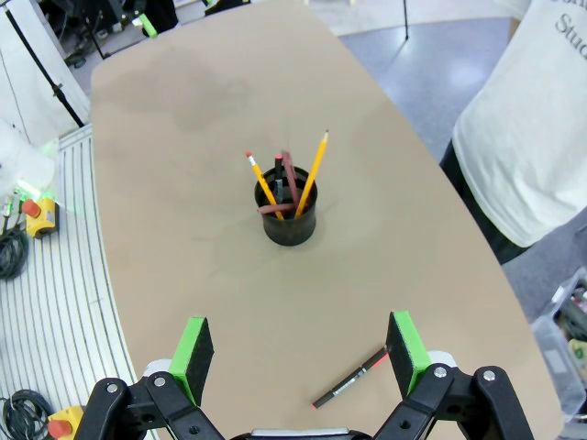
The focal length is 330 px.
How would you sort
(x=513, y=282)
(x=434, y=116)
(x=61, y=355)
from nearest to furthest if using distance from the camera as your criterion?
(x=61, y=355), (x=513, y=282), (x=434, y=116)

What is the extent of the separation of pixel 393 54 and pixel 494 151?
1.827 m

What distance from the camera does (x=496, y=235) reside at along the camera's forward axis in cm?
65.7

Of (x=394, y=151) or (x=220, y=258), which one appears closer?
(x=220, y=258)

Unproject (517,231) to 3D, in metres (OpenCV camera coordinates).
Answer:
(0.476, 0.007, 0.596)

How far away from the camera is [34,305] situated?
0.611 meters

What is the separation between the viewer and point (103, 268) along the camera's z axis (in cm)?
64.0

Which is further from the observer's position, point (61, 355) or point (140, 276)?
point (61, 355)

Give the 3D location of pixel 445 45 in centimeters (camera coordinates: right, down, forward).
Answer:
(114.9, -138.2, 207.5)

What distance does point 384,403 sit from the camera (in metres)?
0.412

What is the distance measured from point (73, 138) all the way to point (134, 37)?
1.918 metres

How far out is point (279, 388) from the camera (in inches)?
16.84

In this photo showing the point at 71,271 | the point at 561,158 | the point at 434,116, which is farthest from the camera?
the point at 434,116

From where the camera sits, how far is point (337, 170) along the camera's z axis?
55.7 cm

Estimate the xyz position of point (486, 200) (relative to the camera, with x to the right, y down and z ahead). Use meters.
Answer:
(0.411, -0.059, 0.626)

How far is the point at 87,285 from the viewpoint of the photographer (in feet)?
2.059

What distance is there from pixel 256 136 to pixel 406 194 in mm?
286

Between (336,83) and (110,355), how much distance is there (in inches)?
28.40

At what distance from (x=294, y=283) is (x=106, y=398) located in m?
0.408

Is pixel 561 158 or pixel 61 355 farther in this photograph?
pixel 61 355

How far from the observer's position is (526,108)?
1.483 ft

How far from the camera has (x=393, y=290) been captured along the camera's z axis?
47.5 cm

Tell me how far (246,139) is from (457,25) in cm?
266.2
